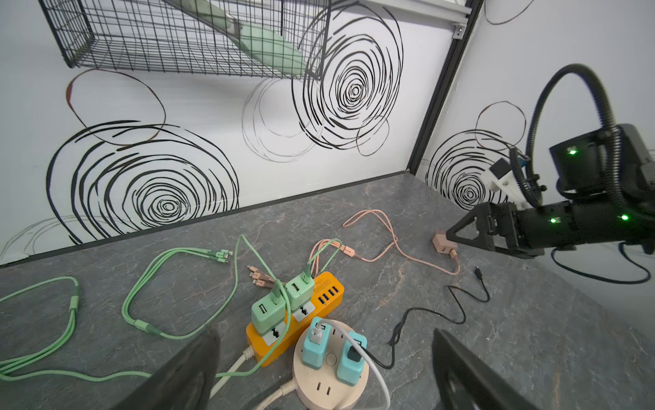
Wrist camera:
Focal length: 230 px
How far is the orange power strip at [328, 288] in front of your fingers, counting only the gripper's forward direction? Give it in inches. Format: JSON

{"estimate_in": 8.8}

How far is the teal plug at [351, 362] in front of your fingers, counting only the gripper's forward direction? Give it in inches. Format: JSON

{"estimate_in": 3.8}

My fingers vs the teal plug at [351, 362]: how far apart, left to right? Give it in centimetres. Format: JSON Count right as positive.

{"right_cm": 3.2}

